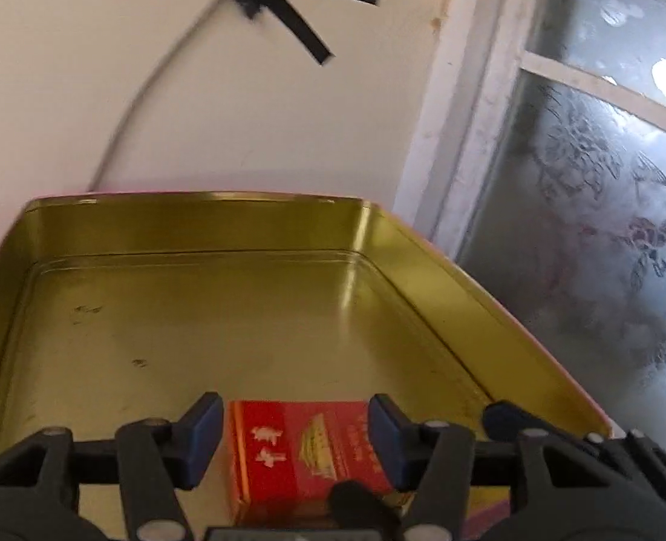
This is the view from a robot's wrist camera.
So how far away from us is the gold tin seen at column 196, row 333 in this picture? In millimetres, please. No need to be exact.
291 mm
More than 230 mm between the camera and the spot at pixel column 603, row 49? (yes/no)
Yes
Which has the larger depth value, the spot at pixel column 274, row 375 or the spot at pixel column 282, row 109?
The spot at pixel column 282, row 109
